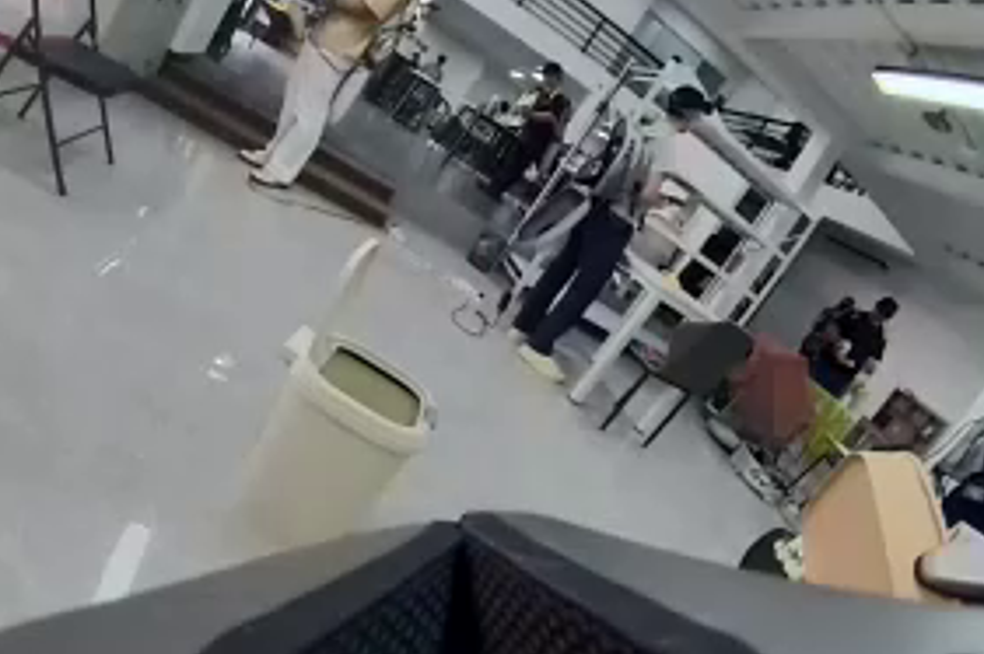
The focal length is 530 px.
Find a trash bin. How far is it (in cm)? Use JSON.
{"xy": [344, 428], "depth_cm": 85.7}
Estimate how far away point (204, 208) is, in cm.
211.2
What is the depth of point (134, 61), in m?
2.614
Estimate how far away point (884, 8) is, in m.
2.312
